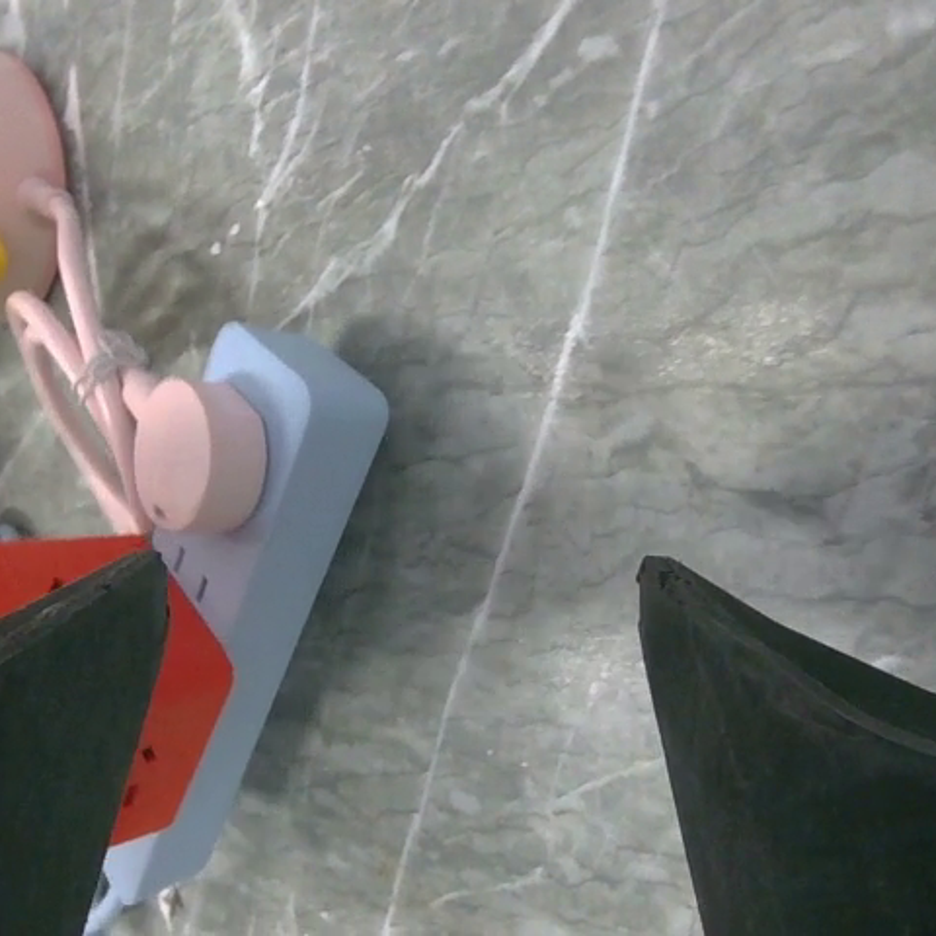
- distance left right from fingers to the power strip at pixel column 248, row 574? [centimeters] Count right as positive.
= -4
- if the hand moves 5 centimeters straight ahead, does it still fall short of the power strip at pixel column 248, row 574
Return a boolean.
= False
